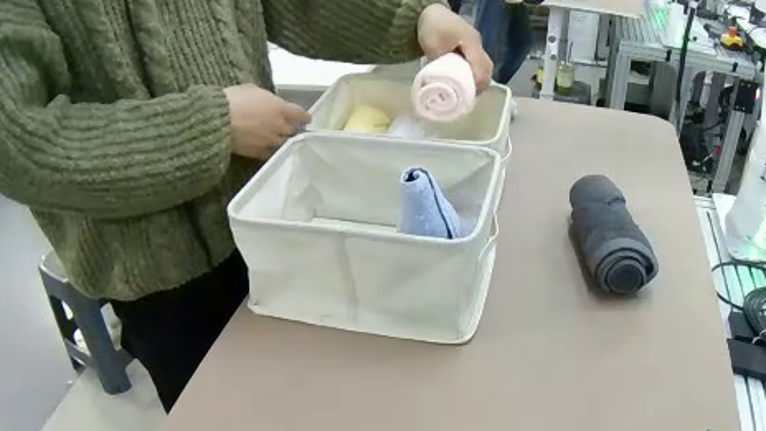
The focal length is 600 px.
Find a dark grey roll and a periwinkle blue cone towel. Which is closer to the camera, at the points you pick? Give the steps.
Dark grey roll: at (618, 256), depth ≈ 70.1 cm
Periwinkle blue cone towel: at (430, 215), depth ≈ 59.4 cm
Depths: 59.4 < 70.1
Closer: periwinkle blue cone towel
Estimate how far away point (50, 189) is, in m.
0.470
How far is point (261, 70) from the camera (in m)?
0.773
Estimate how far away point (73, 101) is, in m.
0.527
